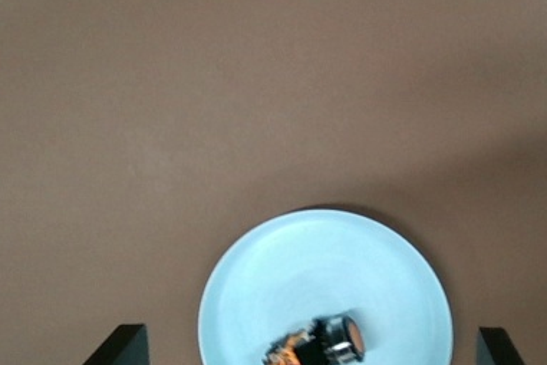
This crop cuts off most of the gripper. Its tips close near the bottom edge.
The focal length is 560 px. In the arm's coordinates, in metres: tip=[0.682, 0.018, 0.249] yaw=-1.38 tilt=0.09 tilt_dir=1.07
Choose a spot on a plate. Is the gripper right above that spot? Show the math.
Plate: pixel (315, 263)
Spot straight below the gripper: (356, 222)
Offset right in the picture: about -0.032 m
Offset up in the picture: about -0.033 m
Picture right, in the arm's axes = (cos(yaw), sin(yaw)) = (cos(-1.38), sin(-1.38)) = (0.190, -0.982)
Picture up, in the arm's axes = (-sin(yaw), cos(yaw)) = (0.982, 0.190)
Move = offset right * picture right + offset up * picture up = -0.032 * (0.190, -0.982) + (-0.033) * (0.982, 0.190) = (-0.038, 0.025) m
Goal = tip + move = (0.682, 0.018) + (-0.038, 0.025) = (0.644, 0.043) m
Length of the move = sqrt((-0.038)^2 + 0.025^2) = 0.045 m
Lined up (within 0.02 m)? 0.045 >= 0.02, so no
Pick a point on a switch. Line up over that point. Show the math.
Switch: pixel (319, 347)
Spot straight below the gripper: (356, 222)
Offset right in the picture: about -0.027 m
Offset up in the picture: about -0.087 m
Picture right, in the arm's axes = (cos(yaw), sin(yaw)) = (cos(-1.38), sin(-1.38)) = (0.190, -0.982)
Picture up, in the arm's axes = (-sin(yaw), cos(yaw)) = (0.982, 0.190)
Move = offset right * picture right + offset up * picture up = -0.027 * (0.190, -0.982) + (-0.087) * (0.982, 0.190) = (-0.091, 0.010) m
Goal = tip + move = (0.682, 0.018) + (-0.091, 0.010) = (0.591, 0.028) m
Length of the move = sqrt((-0.091)^2 + 0.010^2) = 0.092 m
Lined up to begin with (within 0.02 m)? 0.092 >= 0.02, so no
